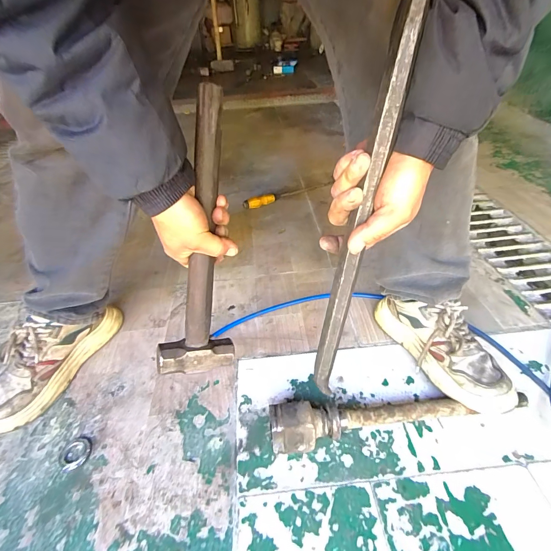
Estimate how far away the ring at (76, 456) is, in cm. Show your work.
Opposite edges: (91, 439), (61, 469)
True span ≈ 6.8 cm
Span in pixels = √((91 - 61)² + (469 - 439)²) = 42 px
Focal length ≈ 330 px
Distance = focal length × true span / span in pixels = 330 × 6.8 / 42 = 53.4 cm
